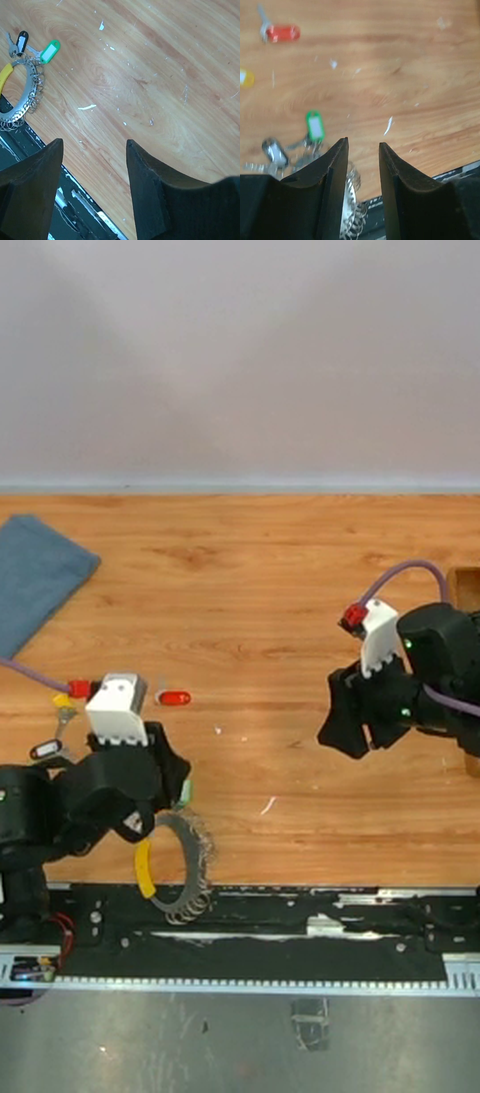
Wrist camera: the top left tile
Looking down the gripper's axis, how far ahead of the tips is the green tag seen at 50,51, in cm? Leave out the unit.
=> 24
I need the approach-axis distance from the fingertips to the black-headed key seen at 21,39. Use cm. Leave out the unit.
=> 27
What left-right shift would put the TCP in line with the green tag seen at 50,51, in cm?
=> left 9
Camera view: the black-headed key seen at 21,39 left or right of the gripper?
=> left
